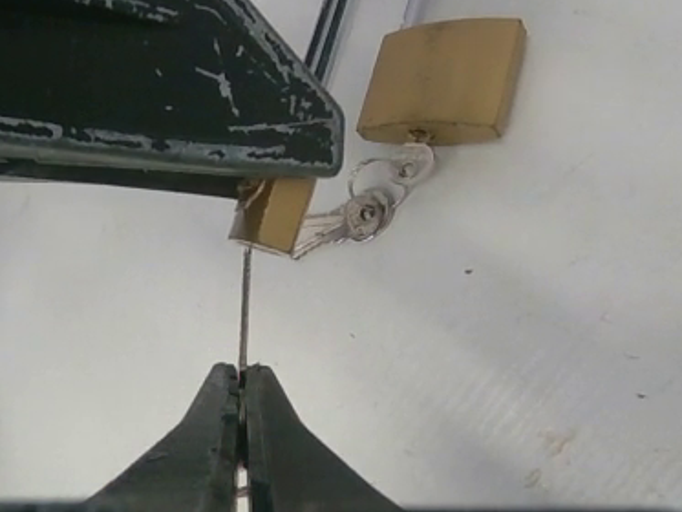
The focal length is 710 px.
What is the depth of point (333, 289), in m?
0.281
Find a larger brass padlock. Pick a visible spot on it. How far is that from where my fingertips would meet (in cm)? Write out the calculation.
Where the fingertips would meet: at (244, 382), depth ≈ 14.9 cm
Larger brass padlock: at (445, 74), depth ≈ 26.3 cm
Ahead = object depth - fingertip depth = 26.3 - 14.9 = 11.4 cm
Right of the fingertips ≈ 7.3 cm
Down from the fingertips ≈ -10.0 cm
Total distance = √(ahead² + right² + down²) = √(11.4² + 7.3² + (-10.0)²) = 16.8 cm
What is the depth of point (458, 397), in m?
0.238
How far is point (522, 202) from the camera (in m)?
0.247
